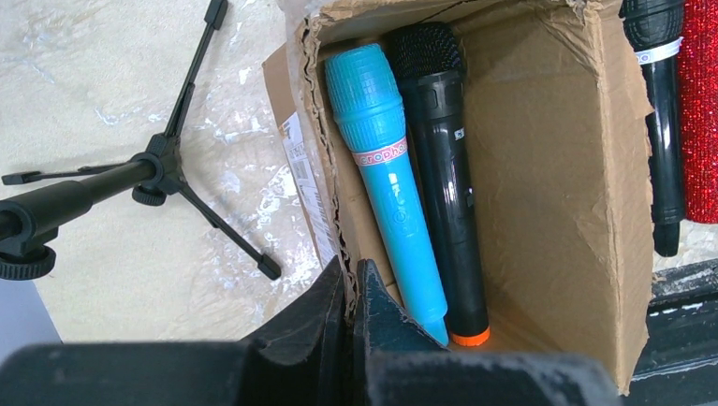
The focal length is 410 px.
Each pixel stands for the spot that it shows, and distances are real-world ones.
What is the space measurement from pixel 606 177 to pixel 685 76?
0.509 ft

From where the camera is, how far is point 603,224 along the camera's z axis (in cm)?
21.3

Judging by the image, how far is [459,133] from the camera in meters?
0.264

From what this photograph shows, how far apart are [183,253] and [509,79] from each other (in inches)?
11.11

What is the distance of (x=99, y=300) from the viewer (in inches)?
13.83

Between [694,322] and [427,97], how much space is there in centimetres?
34.9

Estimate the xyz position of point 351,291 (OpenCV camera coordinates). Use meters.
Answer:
(-0.002, 0.023, 0.106)

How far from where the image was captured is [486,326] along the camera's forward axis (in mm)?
320

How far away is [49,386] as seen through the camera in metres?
0.032

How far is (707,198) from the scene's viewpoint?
30.1cm

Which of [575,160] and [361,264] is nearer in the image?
[361,264]

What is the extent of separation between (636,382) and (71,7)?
0.570m

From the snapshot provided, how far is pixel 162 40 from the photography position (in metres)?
0.294

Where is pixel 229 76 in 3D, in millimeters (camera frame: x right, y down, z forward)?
(-96, -94, 302)

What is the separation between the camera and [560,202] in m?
0.235

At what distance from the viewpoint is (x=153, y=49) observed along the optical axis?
0.968 ft

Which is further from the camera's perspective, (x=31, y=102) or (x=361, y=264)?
(x=31, y=102)

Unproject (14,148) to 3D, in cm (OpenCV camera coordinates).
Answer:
(-26.1, -4.2, 31.4)

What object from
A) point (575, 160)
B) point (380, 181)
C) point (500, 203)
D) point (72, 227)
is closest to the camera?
point (575, 160)

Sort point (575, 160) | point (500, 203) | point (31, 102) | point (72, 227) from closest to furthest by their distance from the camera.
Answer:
point (575, 160) < point (500, 203) < point (31, 102) < point (72, 227)

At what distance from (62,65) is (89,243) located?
138 millimetres

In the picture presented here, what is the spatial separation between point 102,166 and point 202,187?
0.073 meters

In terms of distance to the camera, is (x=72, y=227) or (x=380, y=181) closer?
(x=380, y=181)
